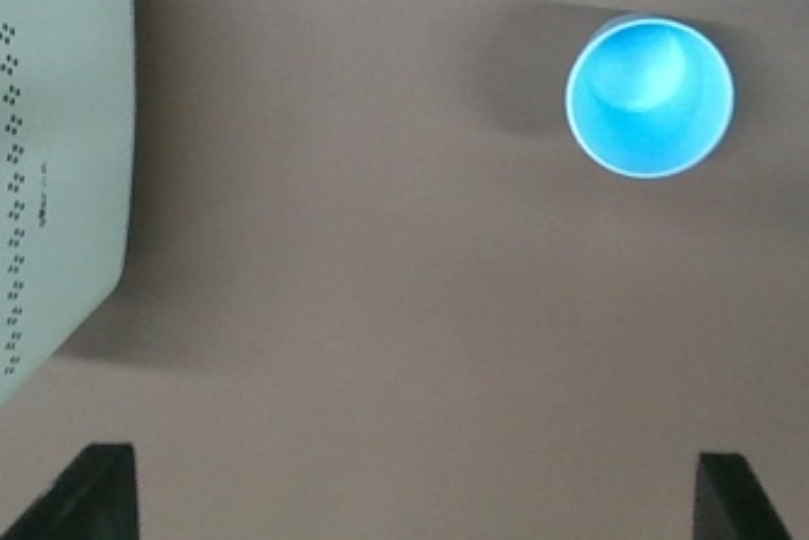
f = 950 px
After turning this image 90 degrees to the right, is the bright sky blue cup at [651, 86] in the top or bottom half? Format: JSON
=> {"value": "bottom"}
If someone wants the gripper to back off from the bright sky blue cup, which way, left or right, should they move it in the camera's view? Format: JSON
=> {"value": "left"}
